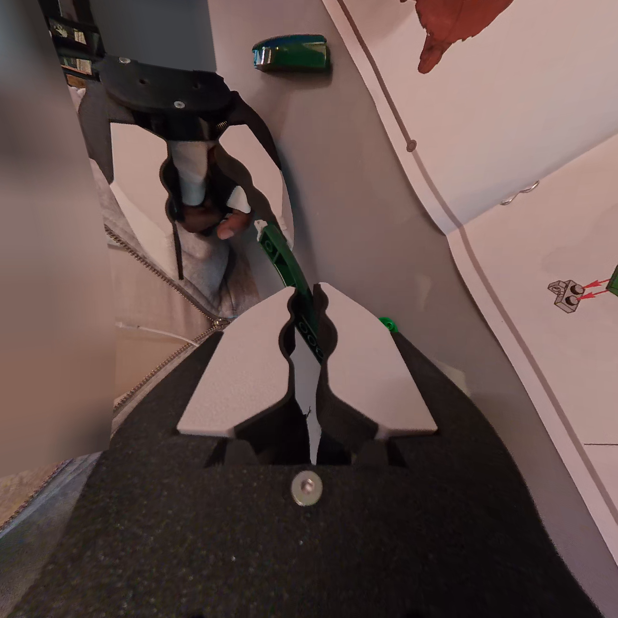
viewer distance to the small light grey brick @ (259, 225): 156 mm
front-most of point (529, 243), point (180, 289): Point (529, 243)
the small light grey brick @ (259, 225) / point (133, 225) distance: 64 mm
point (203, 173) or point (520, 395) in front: Point (520, 395)
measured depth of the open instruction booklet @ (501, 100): 97 mm
